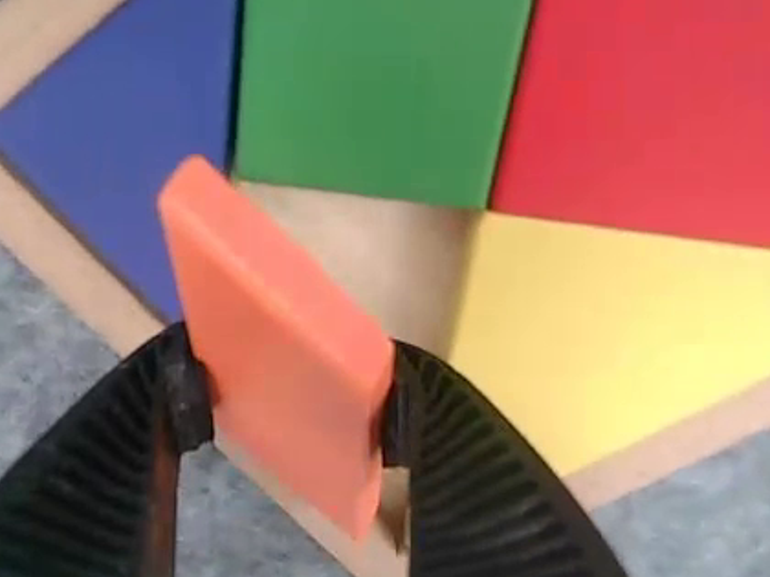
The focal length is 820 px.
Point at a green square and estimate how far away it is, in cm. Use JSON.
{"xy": [382, 35], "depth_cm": 10.5}
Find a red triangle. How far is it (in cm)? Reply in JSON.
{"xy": [703, 97], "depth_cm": 10.7}
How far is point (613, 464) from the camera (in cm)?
13.7
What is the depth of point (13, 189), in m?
0.120
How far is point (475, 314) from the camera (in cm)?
12.4
